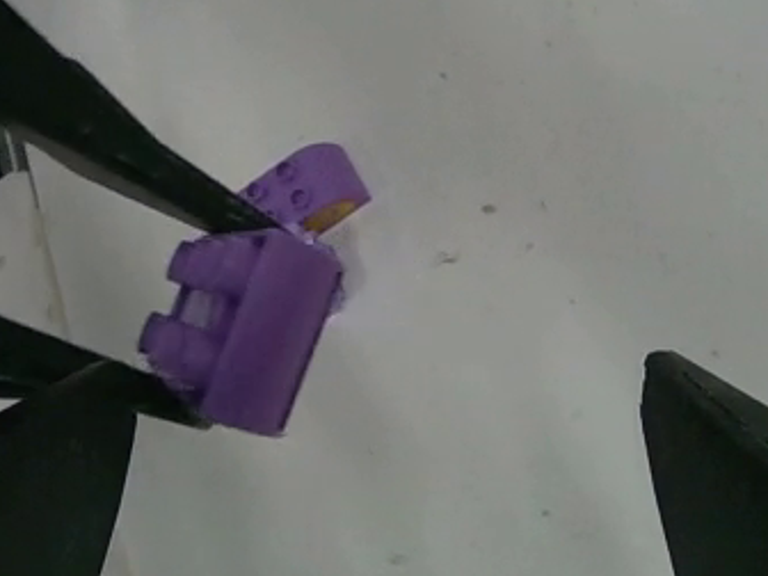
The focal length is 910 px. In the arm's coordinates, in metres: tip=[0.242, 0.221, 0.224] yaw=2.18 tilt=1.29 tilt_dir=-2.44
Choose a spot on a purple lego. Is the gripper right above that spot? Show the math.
Purple lego: at (238, 334)
Spot straight below the gripper: (579, 519)
Offset right in the picture: about -0.020 m
Offset up in the picture: about 0.005 m
Picture right, in the arm's axes = (cos(yaw), sin(yaw)) = (cos(2.18), sin(2.18)) = (-0.572, 0.820)
Picture up, in the arm's axes = (-sin(yaw), cos(yaw)) = (-0.820, -0.572)
Move = offset right * picture right + offset up * picture up = -0.020 * (-0.572, 0.820) + 0.005 * (-0.820, -0.572) = (0.007, -0.019) m
Target = tip + move = (0.242, 0.221) + (0.007, -0.019) = (0.249, 0.202) m
Length of the move = sqrt(0.007^2 + (-0.019)^2) = 0.02025 m
Lined up (within 0.02 m)? 0.02025 >= 0.02, so no
